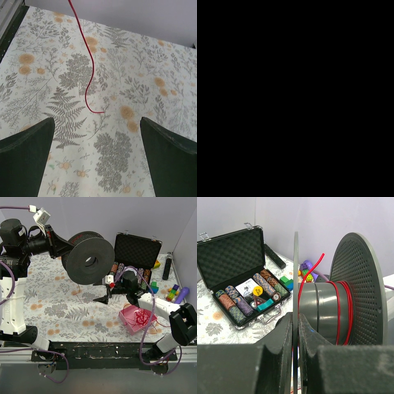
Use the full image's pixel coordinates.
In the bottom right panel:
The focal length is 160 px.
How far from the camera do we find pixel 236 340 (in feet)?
2.04

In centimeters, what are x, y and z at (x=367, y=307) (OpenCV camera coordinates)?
(6.0, 1.0, 13.2)

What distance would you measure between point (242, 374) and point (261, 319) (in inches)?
26.85

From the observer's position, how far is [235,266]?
0.72 m

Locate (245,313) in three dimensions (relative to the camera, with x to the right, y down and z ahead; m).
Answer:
(-0.205, 0.075, 0.658)

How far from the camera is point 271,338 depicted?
86 millimetres

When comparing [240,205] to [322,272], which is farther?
[322,272]

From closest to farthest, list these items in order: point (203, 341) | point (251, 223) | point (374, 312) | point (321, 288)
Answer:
point (374, 312) → point (321, 288) → point (203, 341) → point (251, 223)

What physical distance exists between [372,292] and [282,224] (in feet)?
2.81

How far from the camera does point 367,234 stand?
72.6cm

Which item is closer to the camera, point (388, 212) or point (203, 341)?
point (203, 341)

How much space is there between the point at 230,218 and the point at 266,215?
0.21 metres

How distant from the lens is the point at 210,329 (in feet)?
2.05

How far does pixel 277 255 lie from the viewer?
91.6 centimetres

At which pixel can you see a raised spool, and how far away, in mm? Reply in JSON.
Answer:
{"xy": [358, 287], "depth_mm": 150}

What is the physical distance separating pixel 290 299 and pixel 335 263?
57.3cm

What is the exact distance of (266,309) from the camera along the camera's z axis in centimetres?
69.4

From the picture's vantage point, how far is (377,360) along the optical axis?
0.03m
